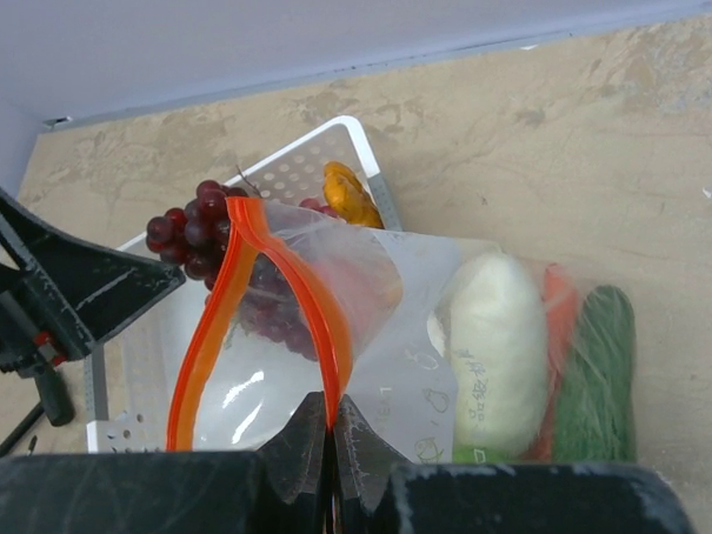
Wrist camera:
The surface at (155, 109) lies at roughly 64.1 cm from the camera.
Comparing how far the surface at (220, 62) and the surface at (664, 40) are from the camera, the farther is the surface at (220, 62).
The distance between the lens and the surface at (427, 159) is 44.4 cm.
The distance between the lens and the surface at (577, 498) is 3.3 cm.
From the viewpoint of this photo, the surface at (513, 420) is 26.7 cm away.
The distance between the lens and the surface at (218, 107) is 58.6 cm.
